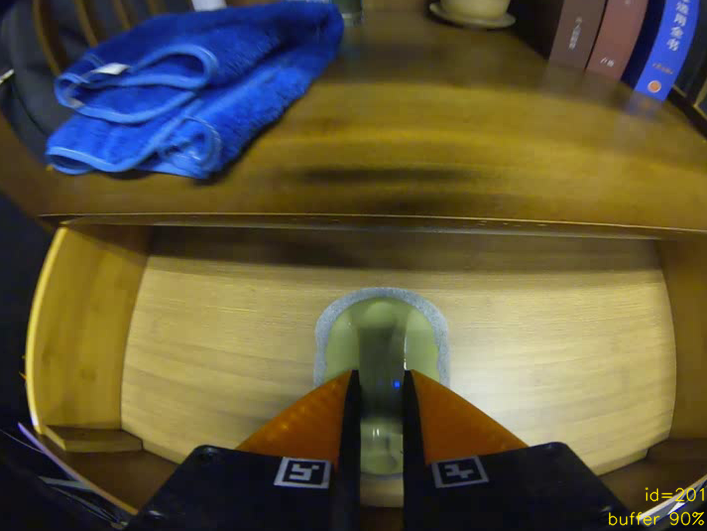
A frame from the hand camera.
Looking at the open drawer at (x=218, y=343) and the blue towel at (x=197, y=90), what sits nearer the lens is the blue towel.
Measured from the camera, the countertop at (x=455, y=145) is 133 mm away.
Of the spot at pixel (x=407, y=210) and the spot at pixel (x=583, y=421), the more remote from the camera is the spot at pixel (x=583, y=421).
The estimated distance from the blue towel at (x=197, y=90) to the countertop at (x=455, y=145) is 129 mm.
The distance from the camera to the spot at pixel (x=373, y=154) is 135 mm.
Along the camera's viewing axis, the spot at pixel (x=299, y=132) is 147 mm out.
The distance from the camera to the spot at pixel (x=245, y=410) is 208 mm.
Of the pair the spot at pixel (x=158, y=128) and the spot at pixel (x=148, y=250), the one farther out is the spot at pixel (x=148, y=250).
